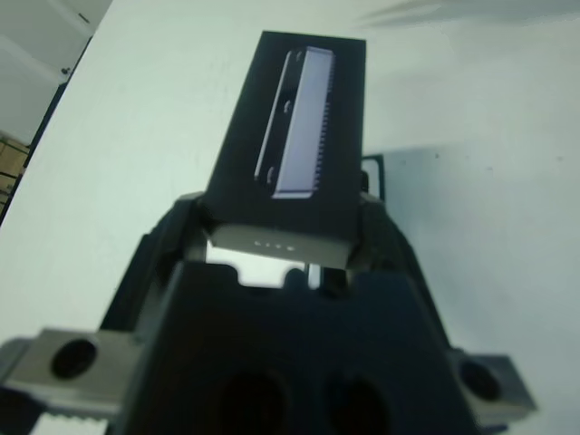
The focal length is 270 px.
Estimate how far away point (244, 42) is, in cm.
30.4
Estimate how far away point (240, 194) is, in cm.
9.7
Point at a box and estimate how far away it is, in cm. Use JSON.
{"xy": [281, 198], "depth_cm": 9.5}
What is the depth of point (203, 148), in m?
0.27
